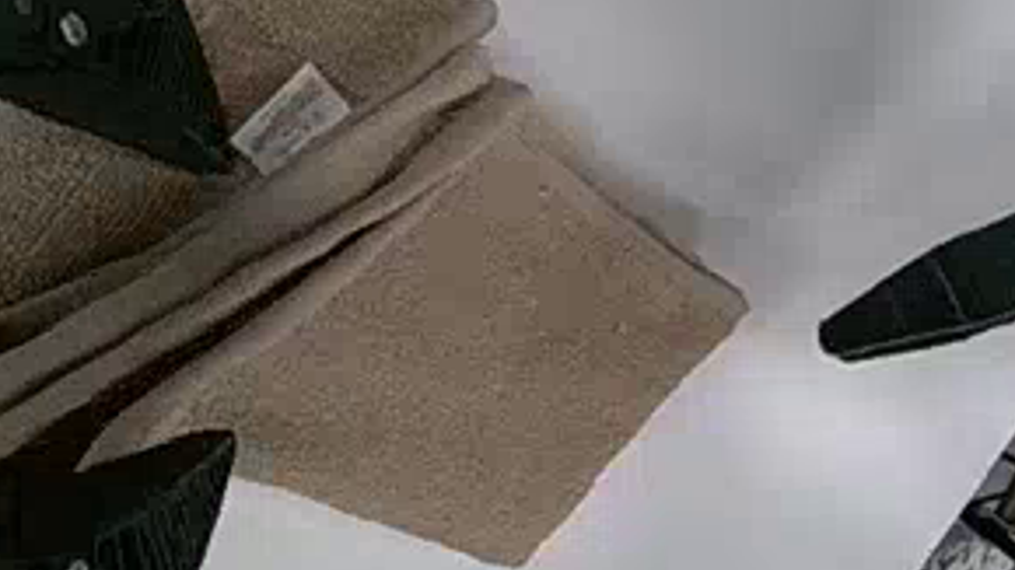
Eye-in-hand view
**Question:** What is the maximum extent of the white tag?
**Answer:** ~3.5 cm

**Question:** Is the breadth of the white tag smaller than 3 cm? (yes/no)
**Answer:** Yes

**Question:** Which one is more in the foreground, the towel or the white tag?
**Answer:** The white tag

